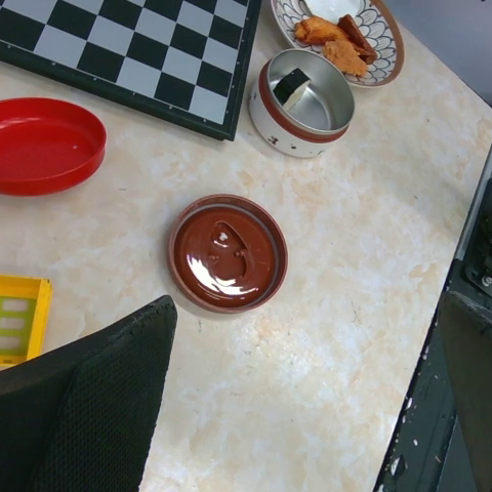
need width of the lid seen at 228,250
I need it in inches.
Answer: 4.5
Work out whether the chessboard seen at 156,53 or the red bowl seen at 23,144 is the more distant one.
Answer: chessboard
